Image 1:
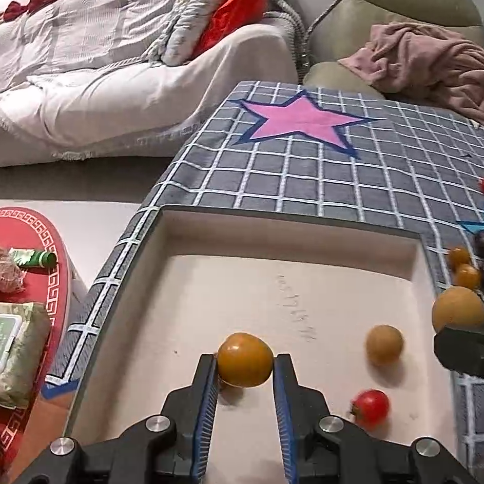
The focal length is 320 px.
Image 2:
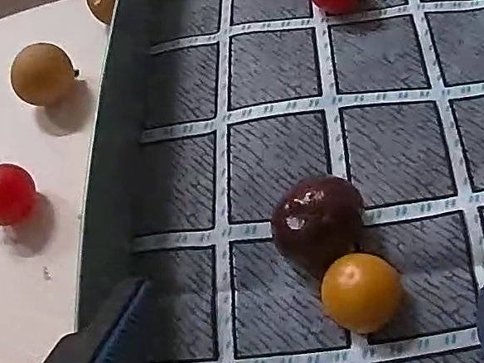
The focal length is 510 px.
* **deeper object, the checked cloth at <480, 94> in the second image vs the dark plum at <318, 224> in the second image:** checked cloth
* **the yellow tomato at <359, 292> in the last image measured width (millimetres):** 22
